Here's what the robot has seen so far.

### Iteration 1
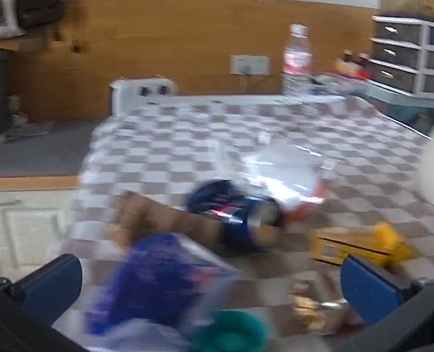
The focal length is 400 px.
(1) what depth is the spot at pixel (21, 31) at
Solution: 143.7cm.

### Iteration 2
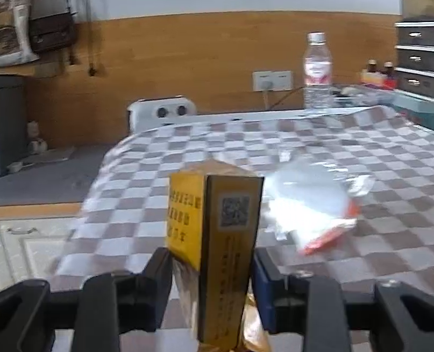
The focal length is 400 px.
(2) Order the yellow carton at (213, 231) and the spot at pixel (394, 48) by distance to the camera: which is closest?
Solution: The yellow carton at (213, 231).
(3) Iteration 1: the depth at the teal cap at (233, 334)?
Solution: 26.9cm.
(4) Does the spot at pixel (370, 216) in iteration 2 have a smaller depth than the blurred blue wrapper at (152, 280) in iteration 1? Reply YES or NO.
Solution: NO.
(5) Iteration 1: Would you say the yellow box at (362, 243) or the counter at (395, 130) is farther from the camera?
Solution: The counter.
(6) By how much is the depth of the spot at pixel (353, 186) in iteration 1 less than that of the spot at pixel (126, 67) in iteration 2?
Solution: 104.8cm.
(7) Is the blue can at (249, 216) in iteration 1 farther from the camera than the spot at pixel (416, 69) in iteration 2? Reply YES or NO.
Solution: NO.
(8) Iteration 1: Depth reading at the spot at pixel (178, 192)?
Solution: 53.1cm.
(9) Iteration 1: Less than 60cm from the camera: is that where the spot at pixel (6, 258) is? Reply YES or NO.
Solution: NO.
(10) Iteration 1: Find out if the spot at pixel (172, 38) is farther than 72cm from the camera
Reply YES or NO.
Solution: YES.
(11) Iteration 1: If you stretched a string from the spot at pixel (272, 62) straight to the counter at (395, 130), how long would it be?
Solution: 100.8cm.
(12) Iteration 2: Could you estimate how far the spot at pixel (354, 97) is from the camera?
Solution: 144.3cm.
